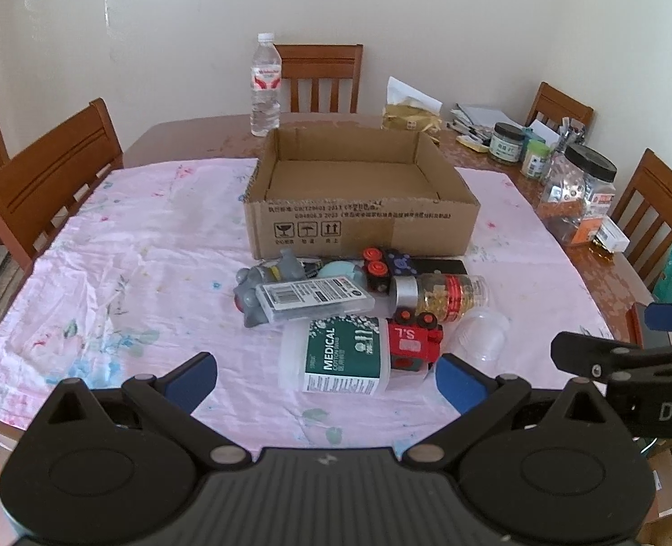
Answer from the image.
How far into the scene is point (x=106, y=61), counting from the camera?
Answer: Approx. 101.4 cm.
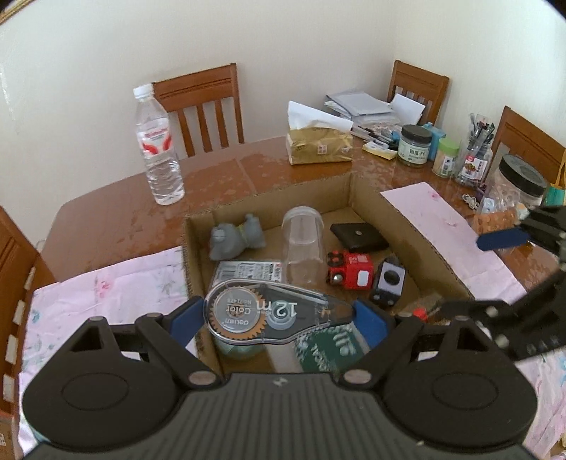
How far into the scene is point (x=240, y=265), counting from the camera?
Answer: Approx. 31.2 cm.
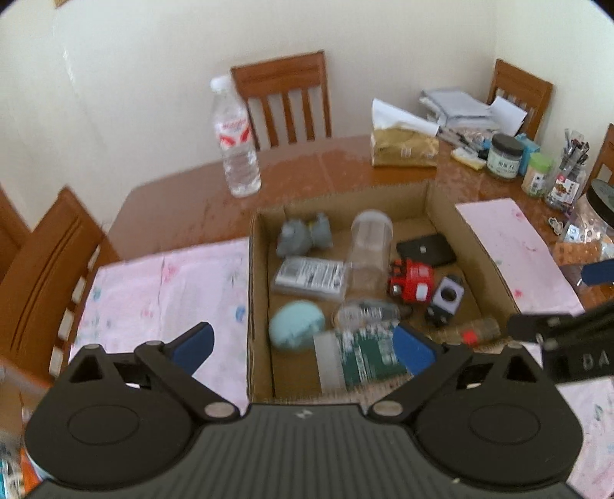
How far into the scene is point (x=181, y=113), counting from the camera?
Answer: Approx. 105.9 cm.
